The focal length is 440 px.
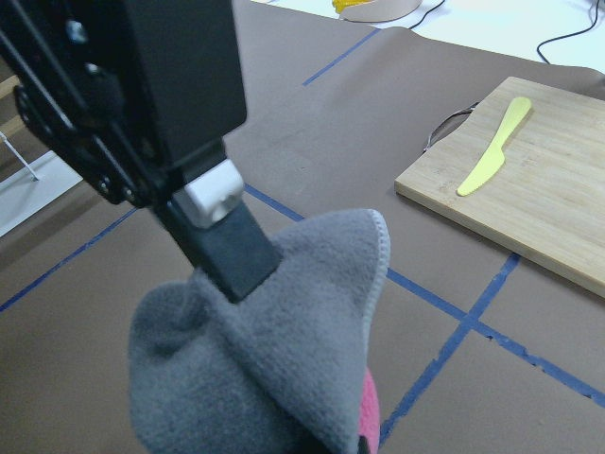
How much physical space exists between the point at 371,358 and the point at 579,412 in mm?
153

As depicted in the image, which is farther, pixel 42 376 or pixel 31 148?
pixel 31 148

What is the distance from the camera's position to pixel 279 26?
837 mm

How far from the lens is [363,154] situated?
1.780ft

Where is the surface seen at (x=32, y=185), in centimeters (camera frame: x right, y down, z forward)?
(-39.5, -5.8, 63.6)

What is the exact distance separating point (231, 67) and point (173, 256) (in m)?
0.361

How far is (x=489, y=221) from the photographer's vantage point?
0.418 meters

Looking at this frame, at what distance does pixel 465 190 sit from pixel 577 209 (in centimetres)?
10.0

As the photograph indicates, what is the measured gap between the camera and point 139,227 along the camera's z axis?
1.751 ft

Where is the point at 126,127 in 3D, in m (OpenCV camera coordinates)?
(-0.065, -0.036, 0.161)

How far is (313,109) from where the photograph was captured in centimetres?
63.1

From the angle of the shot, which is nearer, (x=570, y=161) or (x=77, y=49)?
(x=77, y=49)

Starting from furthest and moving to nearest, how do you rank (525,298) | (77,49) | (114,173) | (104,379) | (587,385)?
(104,379)
(525,298)
(587,385)
(114,173)
(77,49)

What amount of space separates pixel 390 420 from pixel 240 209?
22.5 cm

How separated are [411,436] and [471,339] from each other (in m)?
0.094

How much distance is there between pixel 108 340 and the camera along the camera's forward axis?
431 mm

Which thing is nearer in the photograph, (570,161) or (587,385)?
(587,385)

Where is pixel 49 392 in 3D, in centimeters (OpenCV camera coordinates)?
(-23.6, 15.5, 40.5)

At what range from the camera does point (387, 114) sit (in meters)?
0.586

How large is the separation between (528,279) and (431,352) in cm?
11.3

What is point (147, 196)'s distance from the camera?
0.182 metres

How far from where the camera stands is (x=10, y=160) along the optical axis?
70.1 cm

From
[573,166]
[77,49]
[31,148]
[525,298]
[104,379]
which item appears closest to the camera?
[77,49]
